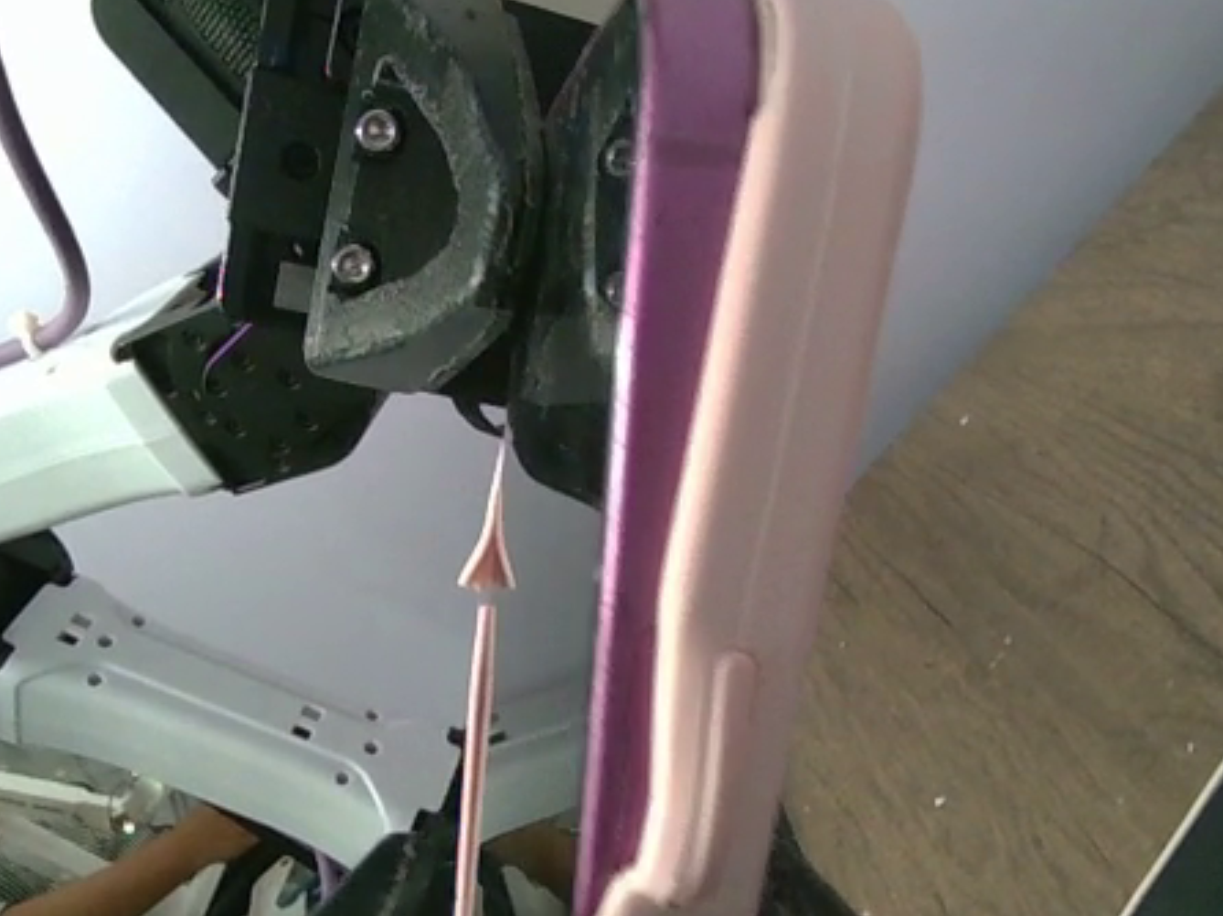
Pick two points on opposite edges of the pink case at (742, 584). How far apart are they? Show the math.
True span ≈ 1.0 cm
Edge pixels: (662, 571), (819, 598)
Apparent span = sqrt((819 - 662)^2 + (598 - 571)^2) = 159 px
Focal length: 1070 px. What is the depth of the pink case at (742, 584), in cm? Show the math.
Distance from the camera = focal length * true span / apparent span = 1070 * 1.0 / 159 = 6.7 cm
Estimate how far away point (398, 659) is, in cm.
78.9
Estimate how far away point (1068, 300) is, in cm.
61.0
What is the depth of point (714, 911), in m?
0.074
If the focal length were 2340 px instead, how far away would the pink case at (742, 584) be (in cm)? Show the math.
Distance from the camera = focal length * true span / apparent span = 2340 * 1.0 / 159 = 14.7 cm
